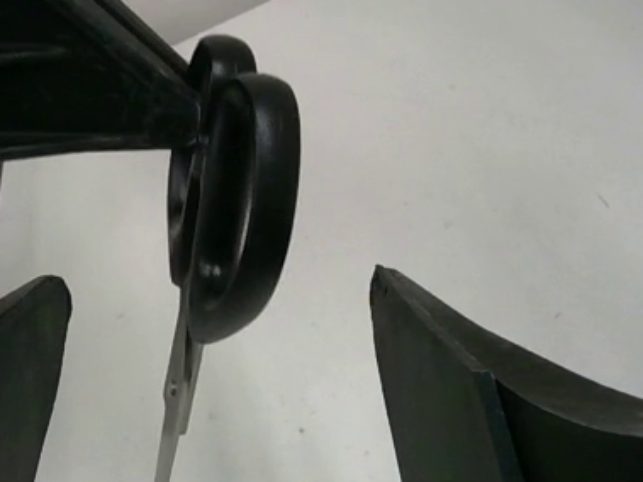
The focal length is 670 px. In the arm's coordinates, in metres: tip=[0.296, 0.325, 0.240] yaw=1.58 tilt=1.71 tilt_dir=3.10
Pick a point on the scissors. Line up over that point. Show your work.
Scissors: pixel (233, 185)
Going straight down, the gripper lands at: (219, 286)
Offset right in the picture ≈ 0.013 m
Offset up in the picture ≈ -0.002 m
Picture right, in the arm's axes = (cos(yaw), sin(yaw)) = (cos(1.58), sin(1.58)) = (-0.009, 1.000)
Picture up, in the arm's axes = (-sin(yaw), cos(yaw)) = (-1.000, -0.009)
Move = offset right * picture right + offset up * picture up = 0.013 * (-0.009, 1.000) + (-0.002) * (-1.000, -0.009) = (0.002, 0.013) m
Goal = tip + move = (0.296, 0.325) + (0.002, 0.013) = (0.298, 0.338) m
Length of the move = sqrt(0.002^2 + 0.013^2) = 0.013 m
Lined up already (within 0.02 m)? 0.013 < 0.02, so yes
